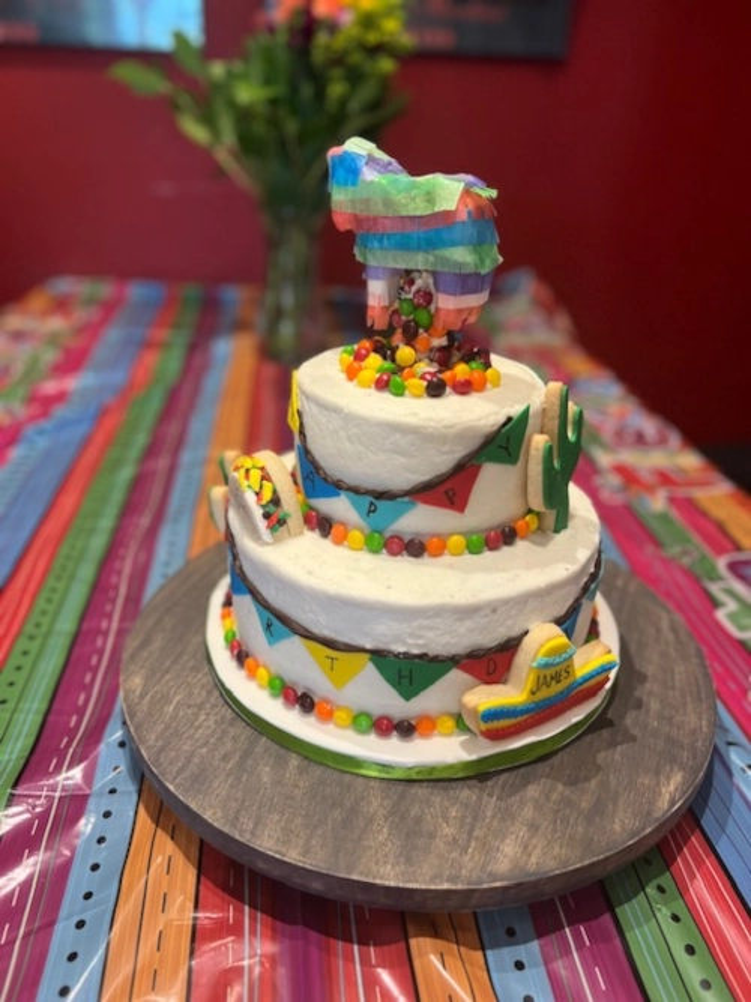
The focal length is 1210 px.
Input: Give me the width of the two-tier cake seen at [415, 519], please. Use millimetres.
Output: 243 millimetres
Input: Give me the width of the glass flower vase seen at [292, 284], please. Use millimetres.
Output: 71 millimetres
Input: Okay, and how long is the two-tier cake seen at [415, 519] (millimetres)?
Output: 382 millimetres
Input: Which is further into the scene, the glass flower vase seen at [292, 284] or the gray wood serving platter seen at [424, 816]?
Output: The glass flower vase
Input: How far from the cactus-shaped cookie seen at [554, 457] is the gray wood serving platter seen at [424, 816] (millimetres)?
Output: 243 millimetres
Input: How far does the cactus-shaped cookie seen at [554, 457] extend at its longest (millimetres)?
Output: 96 millimetres
